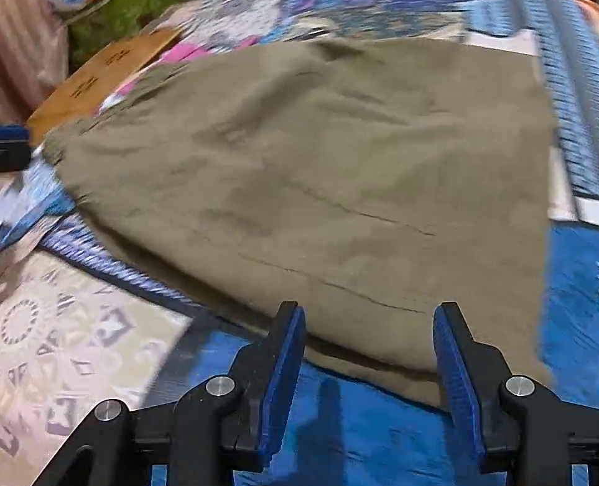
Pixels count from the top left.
How far does the point at <479, 115> lie from the point of view of this shot, in centimetres? A rough figure will do. Answer in JSON.
Answer:
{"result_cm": 28}
Find the distance between the point at <320, 69> and the camera. (in centimetres) A rough figure will do. Answer in JSON.
Answer:
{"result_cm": 27}
Depth estimate for the point at <104, 353>, please. (in centimetres) A rough figure will do. Answer in JSON.
Answer:
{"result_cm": 16}
I'd like to know which is nearer the camera: the point at <170, 86> or the point at <317, 177>. Answer in JSON.
Answer:
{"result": "point at <317, 177>"}
How much further away from here is the point at <422, 164> than the point at <292, 428>, in centimetres? A rough figure will do. Answer in JSON.
Answer:
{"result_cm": 10}
The point at <104, 353> and the point at <479, 115>: distance, in centimetres? A rough figure will do. Answer in JSON.
Answer:
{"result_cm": 31}
I need the actual distance from the point at <320, 69> to the point at <317, 177>, not the on-screen one. (in centimetres) A rough figure will do. Answer in JSON.
Answer:
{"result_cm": 10}
What is the distance between the point at <422, 164> and the point at <292, 428>, measured point to point, in centimetres? A rough figure will do. Answer in JSON.
Answer:
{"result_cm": 19}
